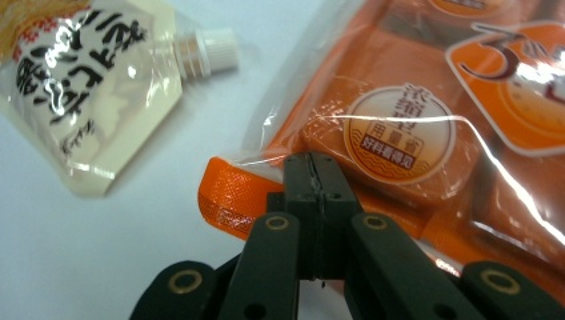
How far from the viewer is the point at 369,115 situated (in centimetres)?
10.0

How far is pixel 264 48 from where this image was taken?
14.7 cm

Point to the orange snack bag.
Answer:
(412,134)

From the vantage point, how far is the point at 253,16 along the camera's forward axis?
6.09 inches

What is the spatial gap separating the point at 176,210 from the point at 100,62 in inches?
3.12

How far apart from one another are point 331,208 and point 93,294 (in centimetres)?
9.9

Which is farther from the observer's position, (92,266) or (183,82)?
(183,82)

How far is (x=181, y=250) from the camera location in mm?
114

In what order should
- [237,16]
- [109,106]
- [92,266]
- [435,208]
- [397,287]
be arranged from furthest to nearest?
1. [237,16]
2. [109,106]
3. [92,266]
4. [435,208]
5. [397,287]

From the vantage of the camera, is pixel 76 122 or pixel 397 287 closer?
pixel 397 287

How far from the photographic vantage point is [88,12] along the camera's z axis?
13.7 cm

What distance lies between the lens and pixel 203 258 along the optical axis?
11.2cm

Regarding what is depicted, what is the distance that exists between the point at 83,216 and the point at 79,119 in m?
0.043

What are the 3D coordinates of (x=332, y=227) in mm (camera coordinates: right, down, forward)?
(14, 18, 77)

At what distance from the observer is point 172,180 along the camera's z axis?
0.408ft

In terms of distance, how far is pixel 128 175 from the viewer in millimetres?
126

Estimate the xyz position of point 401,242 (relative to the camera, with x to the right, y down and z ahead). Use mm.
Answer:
(27, 18, 64)

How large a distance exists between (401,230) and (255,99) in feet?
0.299
